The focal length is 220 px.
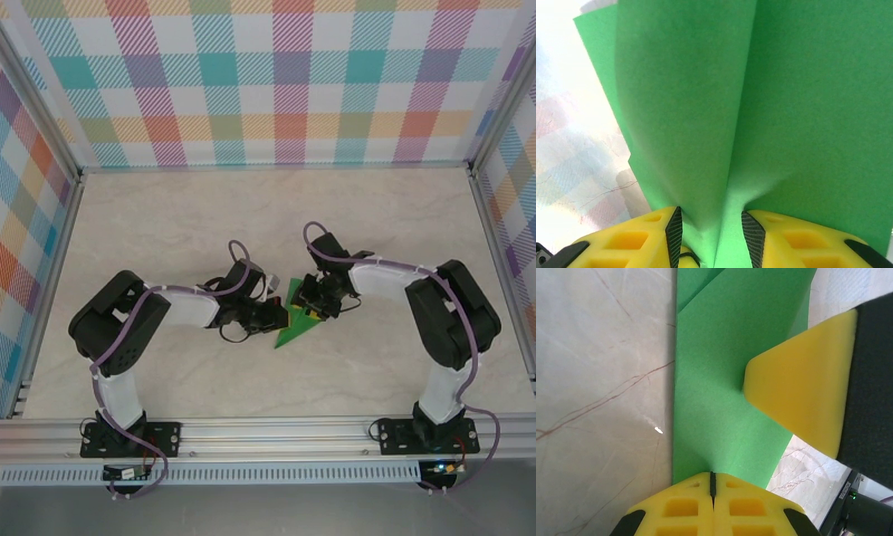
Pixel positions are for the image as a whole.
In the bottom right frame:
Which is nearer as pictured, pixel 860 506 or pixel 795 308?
pixel 795 308

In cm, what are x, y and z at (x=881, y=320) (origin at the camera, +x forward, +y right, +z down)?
(4.5, 3.5, -1.7)

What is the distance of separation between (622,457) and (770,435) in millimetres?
84

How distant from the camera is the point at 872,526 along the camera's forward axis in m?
0.311

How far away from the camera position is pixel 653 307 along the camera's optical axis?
6.2 cm

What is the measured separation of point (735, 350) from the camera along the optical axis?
86 millimetres

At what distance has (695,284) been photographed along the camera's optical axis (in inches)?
2.70

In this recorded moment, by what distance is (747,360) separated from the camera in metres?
0.093

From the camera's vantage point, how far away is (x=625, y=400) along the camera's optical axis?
62mm

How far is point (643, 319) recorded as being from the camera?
0.061m

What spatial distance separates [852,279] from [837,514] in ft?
1.009

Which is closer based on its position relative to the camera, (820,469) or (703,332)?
(703,332)

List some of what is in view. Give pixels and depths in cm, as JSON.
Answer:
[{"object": "flat green paper", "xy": [726, 368], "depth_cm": 8.5}]

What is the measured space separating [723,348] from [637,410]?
3.8cm

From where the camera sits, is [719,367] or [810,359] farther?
[719,367]

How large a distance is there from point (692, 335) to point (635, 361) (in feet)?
0.068

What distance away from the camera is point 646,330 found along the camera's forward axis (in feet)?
0.204

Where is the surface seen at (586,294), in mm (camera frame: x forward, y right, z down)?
(50, -29, -25)
